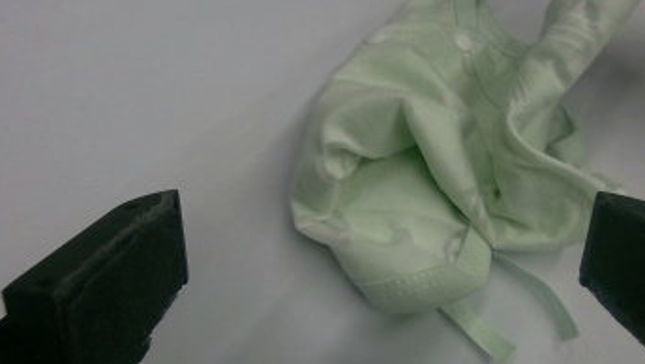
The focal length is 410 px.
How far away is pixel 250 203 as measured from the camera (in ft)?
0.52

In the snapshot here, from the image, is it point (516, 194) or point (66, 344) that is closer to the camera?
point (66, 344)

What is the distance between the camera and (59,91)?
0.597 feet

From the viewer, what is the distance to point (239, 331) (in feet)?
0.43

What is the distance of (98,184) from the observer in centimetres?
15.6

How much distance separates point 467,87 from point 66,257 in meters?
0.17

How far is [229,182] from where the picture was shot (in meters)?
0.16

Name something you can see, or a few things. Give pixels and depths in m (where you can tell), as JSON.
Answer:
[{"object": "narrow tie strip", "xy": [484, 327]}, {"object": "garment", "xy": [435, 169], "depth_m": 0.140}]

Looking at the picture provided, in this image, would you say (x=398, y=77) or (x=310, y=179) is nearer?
(x=310, y=179)

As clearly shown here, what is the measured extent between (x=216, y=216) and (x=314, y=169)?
0.04 meters

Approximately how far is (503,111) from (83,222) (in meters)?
0.15

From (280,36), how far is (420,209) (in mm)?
133

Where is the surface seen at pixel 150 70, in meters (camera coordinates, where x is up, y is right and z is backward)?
(0.053, -0.081, -0.197)

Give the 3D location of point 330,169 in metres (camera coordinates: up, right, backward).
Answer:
(0.004, 0.003, -0.138)

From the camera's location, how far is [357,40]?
0.756 feet

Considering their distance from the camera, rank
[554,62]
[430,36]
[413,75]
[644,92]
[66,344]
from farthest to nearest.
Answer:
1. [644,92]
2. [430,36]
3. [413,75]
4. [554,62]
5. [66,344]

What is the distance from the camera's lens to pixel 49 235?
0.14 m

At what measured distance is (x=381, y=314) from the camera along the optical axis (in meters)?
0.14
